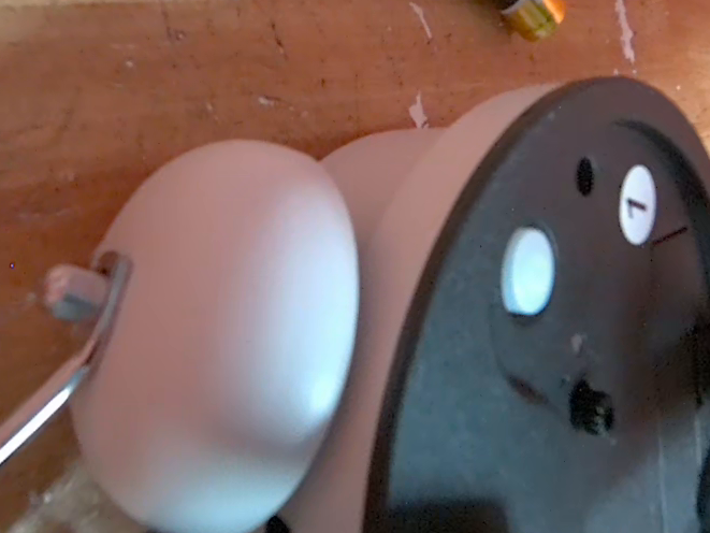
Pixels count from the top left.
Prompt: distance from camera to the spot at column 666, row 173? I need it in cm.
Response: Around 13.5 cm.

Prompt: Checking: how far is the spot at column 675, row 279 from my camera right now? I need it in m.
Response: The spot at column 675, row 279 sits about 0.141 m away.

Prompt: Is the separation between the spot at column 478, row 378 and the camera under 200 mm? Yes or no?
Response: Yes.

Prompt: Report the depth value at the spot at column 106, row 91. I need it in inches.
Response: The depth is 4.3 in.

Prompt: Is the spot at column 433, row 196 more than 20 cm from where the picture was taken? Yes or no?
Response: No.

